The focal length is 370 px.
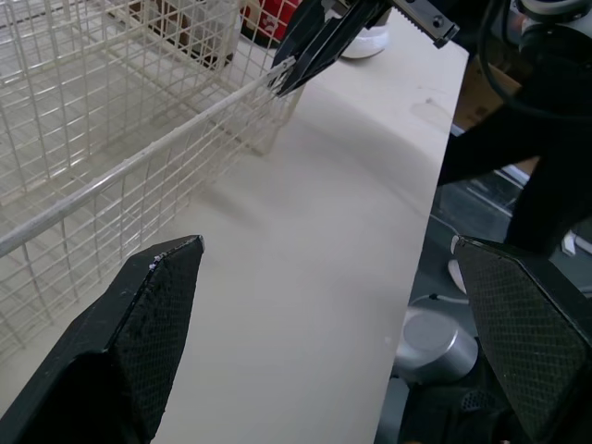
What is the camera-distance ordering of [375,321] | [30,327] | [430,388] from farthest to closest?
[430,388] → [375,321] → [30,327]

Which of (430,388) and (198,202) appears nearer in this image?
(198,202)

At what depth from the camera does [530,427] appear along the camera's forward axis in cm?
6.8

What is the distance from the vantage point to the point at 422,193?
36.0 cm

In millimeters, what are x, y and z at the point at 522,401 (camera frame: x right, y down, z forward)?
(44, 36, 71)

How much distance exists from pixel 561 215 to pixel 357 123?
0.75 m

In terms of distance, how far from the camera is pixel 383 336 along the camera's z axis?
0.25 m

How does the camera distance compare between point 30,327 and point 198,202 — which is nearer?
point 30,327

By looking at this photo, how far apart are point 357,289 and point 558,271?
0.650 feet

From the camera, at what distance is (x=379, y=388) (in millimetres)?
227

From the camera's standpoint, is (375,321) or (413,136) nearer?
(375,321)

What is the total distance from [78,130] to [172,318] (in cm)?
23.7

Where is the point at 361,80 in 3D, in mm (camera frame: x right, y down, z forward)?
(78, -171, 446)

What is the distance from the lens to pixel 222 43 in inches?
11.96

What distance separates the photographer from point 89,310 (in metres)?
0.06

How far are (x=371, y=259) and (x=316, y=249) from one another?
0.05 m

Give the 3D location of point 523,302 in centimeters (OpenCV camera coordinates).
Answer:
(4.5, 1.6, 7.2)

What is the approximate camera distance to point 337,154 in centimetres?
34.7

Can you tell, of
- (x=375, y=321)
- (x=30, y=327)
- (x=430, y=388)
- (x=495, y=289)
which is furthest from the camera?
(x=430, y=388)

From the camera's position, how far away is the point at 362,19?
21.7 centimetres

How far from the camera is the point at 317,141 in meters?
0.35

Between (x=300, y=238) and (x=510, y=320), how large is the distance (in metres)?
0.20

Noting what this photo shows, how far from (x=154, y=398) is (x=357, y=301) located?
0.20m
